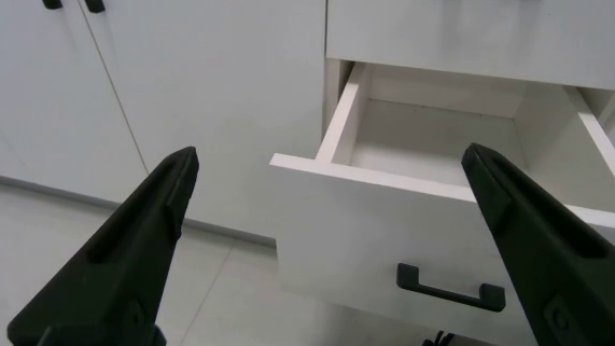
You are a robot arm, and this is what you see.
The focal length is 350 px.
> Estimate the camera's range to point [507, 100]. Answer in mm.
643 mm
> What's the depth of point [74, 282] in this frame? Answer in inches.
2.9 in
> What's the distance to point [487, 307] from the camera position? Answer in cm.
34.4 cm
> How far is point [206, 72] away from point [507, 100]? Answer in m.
0.530 m
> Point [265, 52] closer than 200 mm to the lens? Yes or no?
no
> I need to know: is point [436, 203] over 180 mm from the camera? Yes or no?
yes
